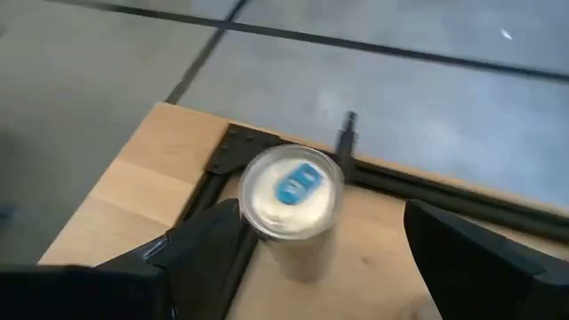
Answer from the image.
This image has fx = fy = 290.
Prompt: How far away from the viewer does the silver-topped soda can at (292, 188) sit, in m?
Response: Approx. 0.15 m.

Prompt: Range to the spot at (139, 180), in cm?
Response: Approx. 31 cm.

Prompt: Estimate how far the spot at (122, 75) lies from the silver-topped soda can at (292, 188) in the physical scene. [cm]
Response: Approx. 185 cm.

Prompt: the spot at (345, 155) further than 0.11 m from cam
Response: Yes.

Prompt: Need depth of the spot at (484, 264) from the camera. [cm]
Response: Approx. 7 cm.

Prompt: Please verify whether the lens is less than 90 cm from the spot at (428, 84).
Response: No.

